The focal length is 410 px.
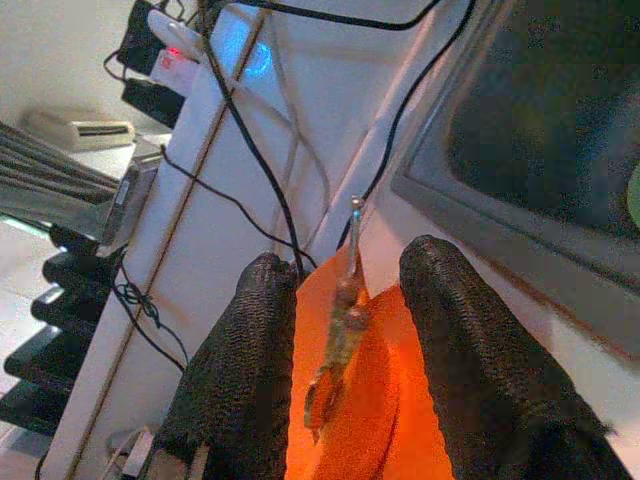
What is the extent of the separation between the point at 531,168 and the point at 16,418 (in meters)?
0.75

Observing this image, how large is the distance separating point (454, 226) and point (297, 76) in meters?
0.27

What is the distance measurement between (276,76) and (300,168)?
0.10 m

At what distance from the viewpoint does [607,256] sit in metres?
0.14

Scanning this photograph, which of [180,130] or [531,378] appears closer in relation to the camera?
[531,378]

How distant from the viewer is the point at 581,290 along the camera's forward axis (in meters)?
0.14

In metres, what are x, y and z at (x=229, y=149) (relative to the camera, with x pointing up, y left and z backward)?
(0.105, 0.106, -0.454)

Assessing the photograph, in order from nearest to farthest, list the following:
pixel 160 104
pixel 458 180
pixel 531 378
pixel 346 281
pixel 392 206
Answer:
pixel 531 378 → pixel 346 281 → pixel 458 180 → pixel 392 206 → pixel 160 104

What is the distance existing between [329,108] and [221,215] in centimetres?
17.7

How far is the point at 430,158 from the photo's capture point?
0.36 meters

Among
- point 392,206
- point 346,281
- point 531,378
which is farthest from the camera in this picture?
point 392,206

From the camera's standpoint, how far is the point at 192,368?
68 mm

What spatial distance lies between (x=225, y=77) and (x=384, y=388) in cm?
35.2

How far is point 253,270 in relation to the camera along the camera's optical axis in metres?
0.09

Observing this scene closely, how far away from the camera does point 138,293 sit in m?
0.47

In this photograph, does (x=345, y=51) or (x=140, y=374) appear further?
(x=140, y=374)

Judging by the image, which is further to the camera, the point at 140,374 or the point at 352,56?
the point at 140,374

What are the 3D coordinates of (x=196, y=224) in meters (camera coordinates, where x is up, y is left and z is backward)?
(0.022, 0.152, -0.482)

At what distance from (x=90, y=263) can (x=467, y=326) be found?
608 millimetres

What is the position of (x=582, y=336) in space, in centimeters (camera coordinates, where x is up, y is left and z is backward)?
(-3.2, -8.8, -13.7)

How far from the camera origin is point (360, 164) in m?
0.48

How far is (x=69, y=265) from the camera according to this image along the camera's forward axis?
0.56 m

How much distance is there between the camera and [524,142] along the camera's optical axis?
0.36m
